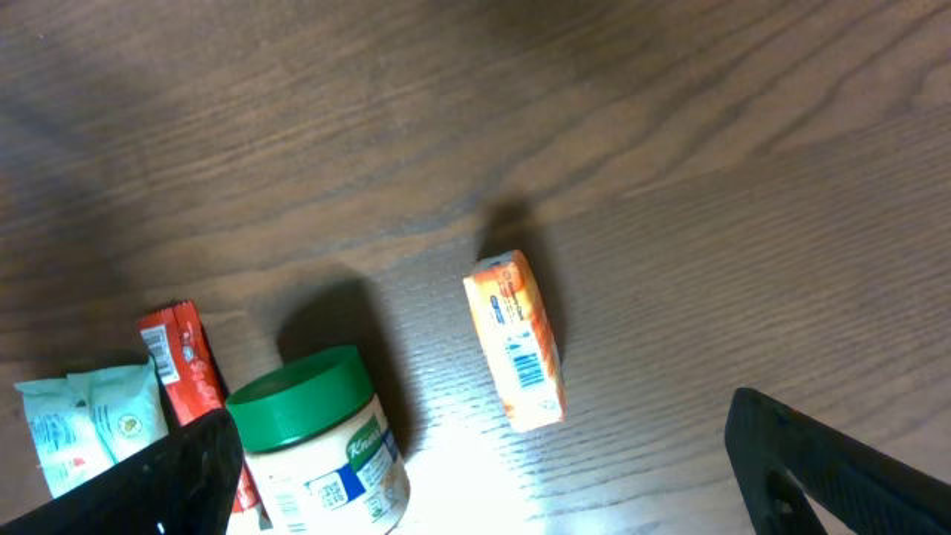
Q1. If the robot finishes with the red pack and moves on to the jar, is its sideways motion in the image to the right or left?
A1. right

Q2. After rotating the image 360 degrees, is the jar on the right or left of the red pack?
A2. right

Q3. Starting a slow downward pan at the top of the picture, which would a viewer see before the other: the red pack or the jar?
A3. the red pack

